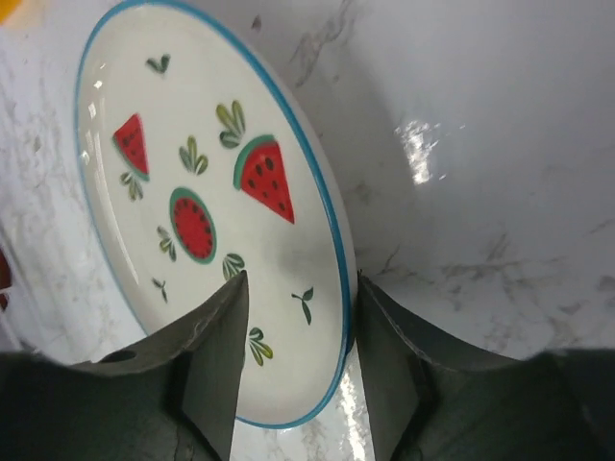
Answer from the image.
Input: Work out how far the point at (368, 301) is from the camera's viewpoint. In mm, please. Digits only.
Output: 115
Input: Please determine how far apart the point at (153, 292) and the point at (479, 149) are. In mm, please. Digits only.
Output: 216
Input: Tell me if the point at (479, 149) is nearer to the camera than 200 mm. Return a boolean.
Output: True
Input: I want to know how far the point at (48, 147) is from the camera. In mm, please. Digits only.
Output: 312
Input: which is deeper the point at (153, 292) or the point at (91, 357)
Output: point at (91, 357)
